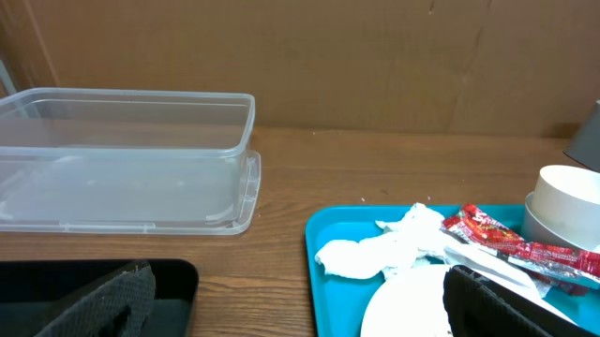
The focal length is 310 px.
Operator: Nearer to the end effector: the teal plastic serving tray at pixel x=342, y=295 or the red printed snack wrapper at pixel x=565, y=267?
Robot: The teal plastic serving tray
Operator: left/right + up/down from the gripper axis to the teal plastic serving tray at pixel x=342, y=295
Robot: 1.5 inches right, 6.1 inches down
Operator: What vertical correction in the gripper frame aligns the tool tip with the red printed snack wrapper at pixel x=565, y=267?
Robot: 5.3 inches down
